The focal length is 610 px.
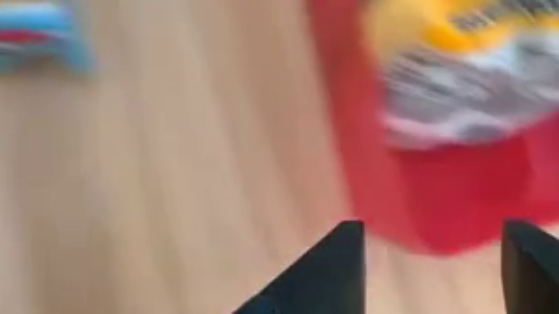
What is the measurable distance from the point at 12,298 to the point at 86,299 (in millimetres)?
25

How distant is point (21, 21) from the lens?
0.226 m

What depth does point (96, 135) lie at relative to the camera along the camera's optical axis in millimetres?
257

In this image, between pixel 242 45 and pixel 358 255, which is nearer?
pixel 358 255

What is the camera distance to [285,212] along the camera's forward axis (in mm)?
272

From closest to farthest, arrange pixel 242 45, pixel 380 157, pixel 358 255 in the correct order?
pixel 358 255 → pixel 380 157 → pixel 242 45

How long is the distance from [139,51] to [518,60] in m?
0.155

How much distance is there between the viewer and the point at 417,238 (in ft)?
0.876

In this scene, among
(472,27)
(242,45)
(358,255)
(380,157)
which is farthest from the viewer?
(242,45)

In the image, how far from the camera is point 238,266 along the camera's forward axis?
0.264m

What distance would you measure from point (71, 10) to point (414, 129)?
14.7 cm

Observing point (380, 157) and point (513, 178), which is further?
point (513, 178)

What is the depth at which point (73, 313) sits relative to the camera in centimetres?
24.6

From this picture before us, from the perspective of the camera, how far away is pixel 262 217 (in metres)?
0.269

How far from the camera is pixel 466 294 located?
0.289 metres

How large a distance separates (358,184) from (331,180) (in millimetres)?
14

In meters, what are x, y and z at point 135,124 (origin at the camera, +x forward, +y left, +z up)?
(0.261, 0.057, 0.014)

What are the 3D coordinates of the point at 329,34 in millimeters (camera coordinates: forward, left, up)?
(269, -23, 54)

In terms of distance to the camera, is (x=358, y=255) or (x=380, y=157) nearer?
(x=358, y=255)

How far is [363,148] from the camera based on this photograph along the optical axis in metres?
0.256

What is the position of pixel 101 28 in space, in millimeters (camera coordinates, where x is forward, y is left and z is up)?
(264, 71, 53)

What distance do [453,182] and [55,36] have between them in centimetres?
18.5

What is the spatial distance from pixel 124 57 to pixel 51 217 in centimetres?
7.0
